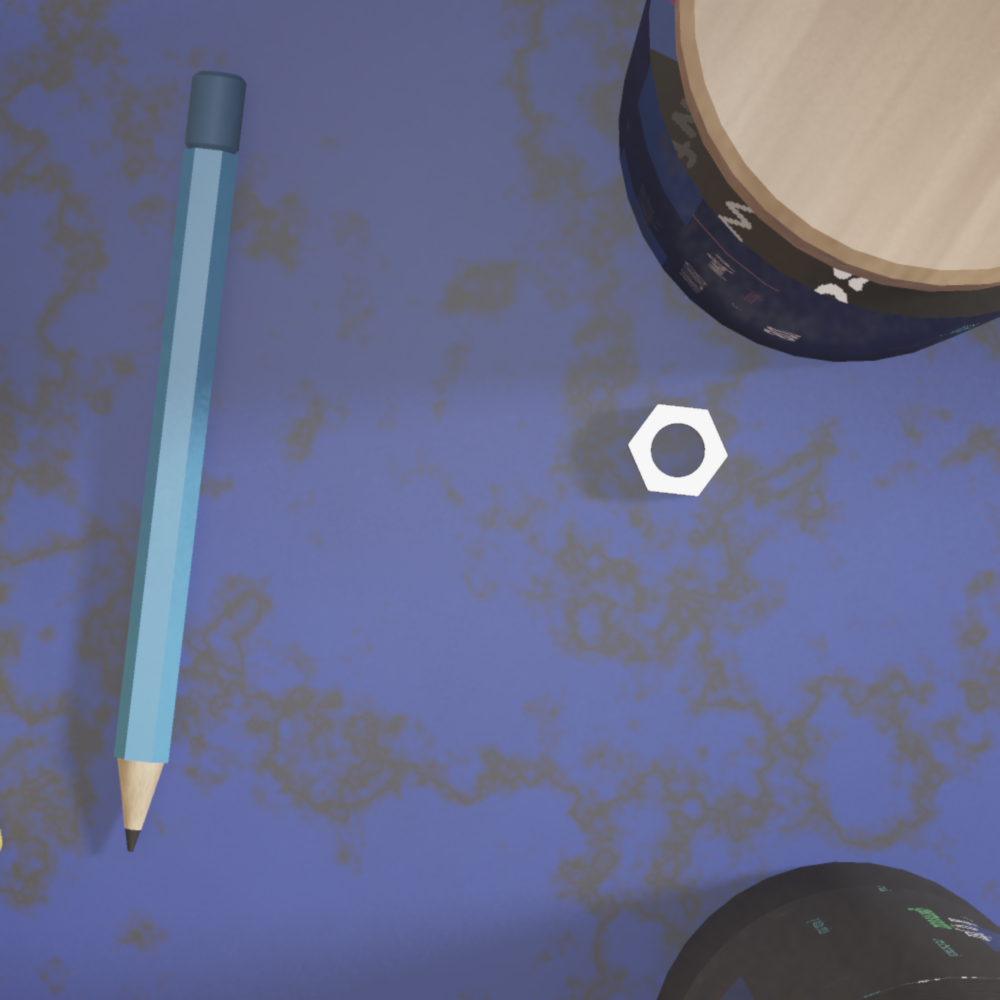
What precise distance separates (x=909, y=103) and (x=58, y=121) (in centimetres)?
20.3

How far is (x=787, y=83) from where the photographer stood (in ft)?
1.428

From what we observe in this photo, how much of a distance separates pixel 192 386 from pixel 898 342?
0.446 feet

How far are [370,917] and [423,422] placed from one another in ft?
0.309

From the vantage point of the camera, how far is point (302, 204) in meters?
0.579

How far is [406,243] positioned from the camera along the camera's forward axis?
1.899 ft

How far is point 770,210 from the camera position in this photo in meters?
0.437

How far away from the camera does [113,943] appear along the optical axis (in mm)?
578

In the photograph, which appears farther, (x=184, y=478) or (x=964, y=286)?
(x=184, y=478)

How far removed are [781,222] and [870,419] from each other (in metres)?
0.147

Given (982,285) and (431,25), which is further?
(431,25)

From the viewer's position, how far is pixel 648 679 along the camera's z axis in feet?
1.896

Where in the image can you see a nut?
(704, 434)

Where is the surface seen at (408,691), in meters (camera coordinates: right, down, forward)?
(-0.017, 0.036, 0.578)

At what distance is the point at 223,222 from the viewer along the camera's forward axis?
572mm

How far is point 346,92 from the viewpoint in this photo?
579 millimetres

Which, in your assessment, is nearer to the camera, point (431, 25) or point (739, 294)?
point (739, 294)

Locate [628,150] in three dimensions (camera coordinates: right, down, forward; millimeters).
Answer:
(23, -62, 543)
